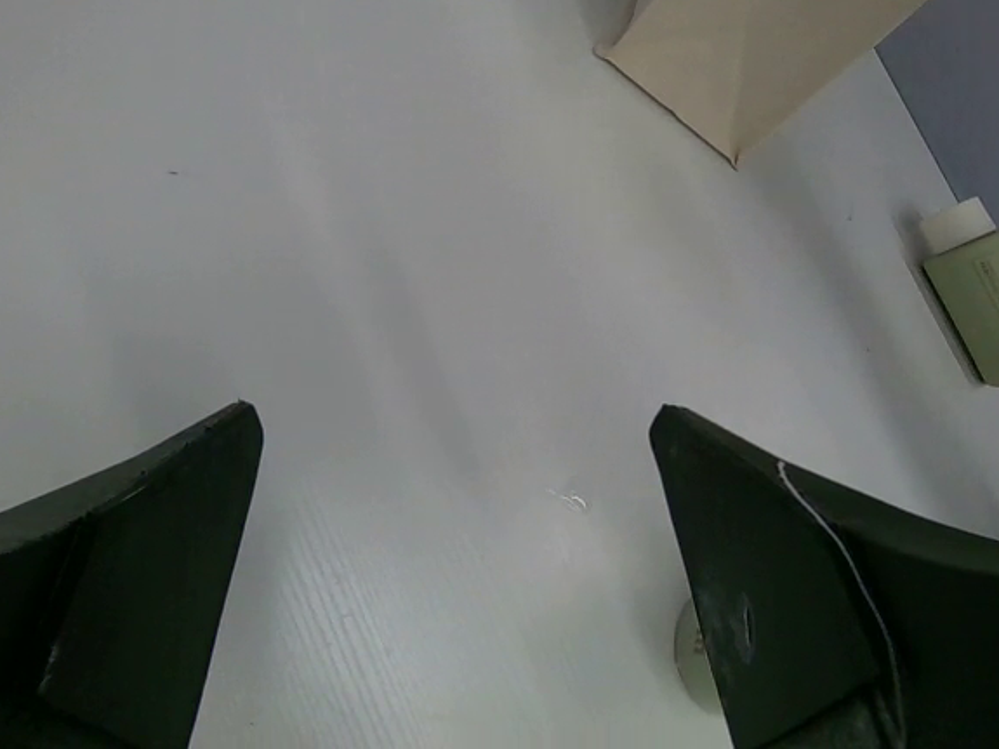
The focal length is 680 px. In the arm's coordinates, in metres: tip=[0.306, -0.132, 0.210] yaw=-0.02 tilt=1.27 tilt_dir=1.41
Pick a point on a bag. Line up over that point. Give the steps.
Bag: pixel (758, 9)
Going straight down, the gripper lands at: (293, 519)
Offset right in the picture ≈ 0.256 m
Offset up in the picture ≈ 0.336 m
Picture right, in the arm's axes = (cos(yaw), sin(yaw)) = (cos(-0.02), sin(-0.02)) = (1.000, -0.020)
Picture up, in the arm's axes = (-sin(yaw), cos(yaw)) = (0.020, 1.000)
Move = offset right × picture right + offset up × picture up = 0.256 × (1.000, -0.020) + 0.336 × (0.020, 1.000) = (0.263, 0.331) m
Goal = tip + move = (0.306, -0.132) + (0.263, 0.331) = (0.569, 0.199) m
Distance to move = √(0.263² + 0.331²) = 0.423 m
Lined up before moving (within 0.02 m)? 0.423 ≥ 0.02, so no
